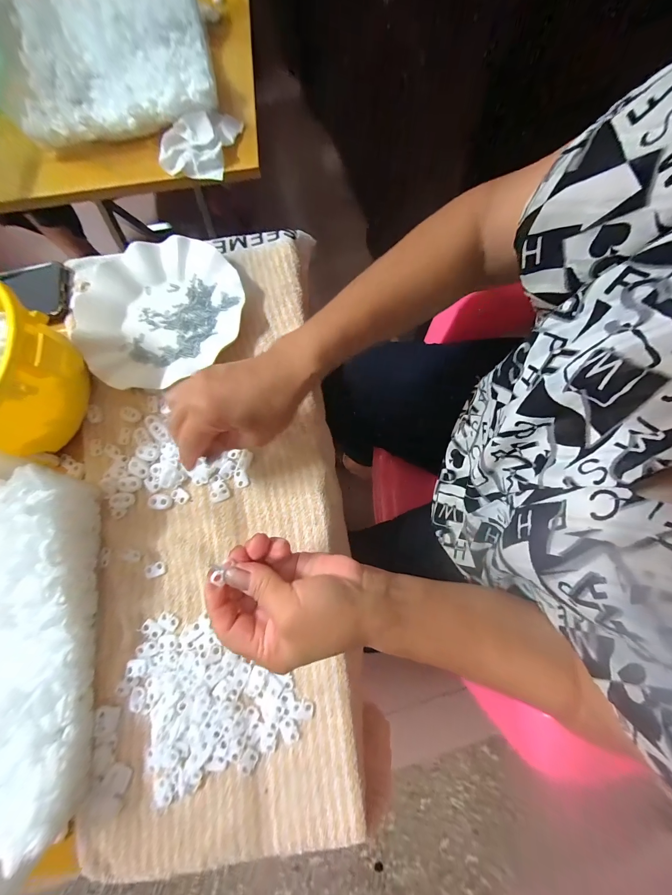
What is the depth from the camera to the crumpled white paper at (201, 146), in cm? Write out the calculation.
Edges: (162, 134), (240, 134)
Physical size across the view ≈ 10.4 cm
Size in the image = 240 - 162 = 78 px
Focal length ≈ 310 px
Distance from the camera = focal length * physical size / size in the image = 310 * 10.4 / 78 = 41.3 cm
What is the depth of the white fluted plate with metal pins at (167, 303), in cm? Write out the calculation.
Edges: (69, 310), (242, 310)
Physical size across the view ≈ 19.2 cm
Size in the image = 242 - 69 = 173 px
Distance from the camera = focal length * physical size / size in the image = 310 * 19.2 / 173 = 34.4 cm
